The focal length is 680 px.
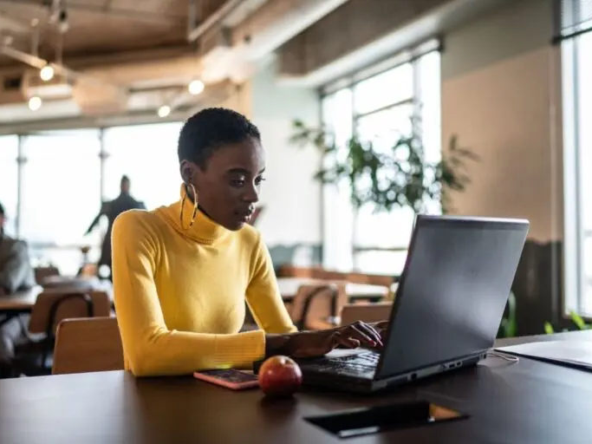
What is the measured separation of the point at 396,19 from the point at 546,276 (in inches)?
106

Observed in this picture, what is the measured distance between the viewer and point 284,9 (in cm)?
579

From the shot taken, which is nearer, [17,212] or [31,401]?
[31,401]

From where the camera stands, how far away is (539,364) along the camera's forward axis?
152cm

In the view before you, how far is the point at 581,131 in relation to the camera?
4.90m

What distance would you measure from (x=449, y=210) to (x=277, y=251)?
3080 mm

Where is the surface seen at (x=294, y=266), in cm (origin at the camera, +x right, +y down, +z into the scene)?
(-2, 54, 830)

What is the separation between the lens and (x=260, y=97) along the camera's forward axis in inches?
331

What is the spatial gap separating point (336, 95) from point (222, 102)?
1.57 meters

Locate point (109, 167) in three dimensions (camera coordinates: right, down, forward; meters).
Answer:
(-2.75, -0.80, 10.03)

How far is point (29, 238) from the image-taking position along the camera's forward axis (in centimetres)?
1045

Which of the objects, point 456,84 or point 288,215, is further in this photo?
point 288,215

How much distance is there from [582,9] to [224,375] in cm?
438

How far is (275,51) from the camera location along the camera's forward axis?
27.2 feet

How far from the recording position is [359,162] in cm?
550

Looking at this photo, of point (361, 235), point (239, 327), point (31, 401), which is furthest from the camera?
point (361, 235)

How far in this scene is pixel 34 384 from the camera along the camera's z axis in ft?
4.30

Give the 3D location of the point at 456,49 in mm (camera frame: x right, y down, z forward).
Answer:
(1425, -1529, 6059)

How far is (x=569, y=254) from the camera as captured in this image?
16.0ft

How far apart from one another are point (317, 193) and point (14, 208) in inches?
190

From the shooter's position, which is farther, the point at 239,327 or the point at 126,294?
the point at 239,327

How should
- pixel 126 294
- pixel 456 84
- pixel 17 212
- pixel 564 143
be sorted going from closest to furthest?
pixel 126 294
pixel 564 143
pixel 456 84
pixel 17 212

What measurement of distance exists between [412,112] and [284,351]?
18.6 feet
